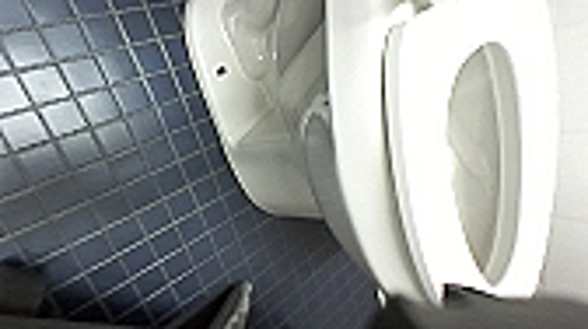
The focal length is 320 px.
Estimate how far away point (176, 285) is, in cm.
59.2
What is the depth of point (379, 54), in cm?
25.0
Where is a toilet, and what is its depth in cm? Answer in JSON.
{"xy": [379, 99], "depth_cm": 25.3}
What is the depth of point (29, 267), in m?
0.46
